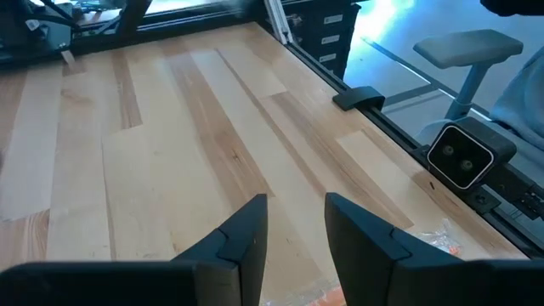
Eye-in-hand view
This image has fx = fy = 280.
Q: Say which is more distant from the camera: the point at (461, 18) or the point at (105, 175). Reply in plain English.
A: Depth comparison of the point at (461, 18) and the point at (105, 175): the farther is the point at (461, 18).
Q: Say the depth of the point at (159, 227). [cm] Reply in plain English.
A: In this image, the depth of the point at (159, 227) is roughly 21.8 cm.
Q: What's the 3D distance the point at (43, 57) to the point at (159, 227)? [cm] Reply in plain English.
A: Straight-line distance, the point at (43, 57) to the point at (159, 227): 35.9 cm.
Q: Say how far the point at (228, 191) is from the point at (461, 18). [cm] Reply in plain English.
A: Going straight from the point at (228, 191) to the point at (461, 18) covers 313.3 cm.
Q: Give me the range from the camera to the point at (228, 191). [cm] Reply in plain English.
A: In camera coordinates, the point at (228, 191) has a depth of 24.2 cm.
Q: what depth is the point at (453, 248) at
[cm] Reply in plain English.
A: The distance between the lens and the point at (453, 248) is 20.4 cm.
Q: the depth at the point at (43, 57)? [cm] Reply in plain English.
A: The camera is separated from the point at (43, 57) by 39.4 cm.
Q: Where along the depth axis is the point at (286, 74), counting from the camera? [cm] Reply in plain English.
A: The point at (286, 74) lies at roughly 37.6 cm from the camera.
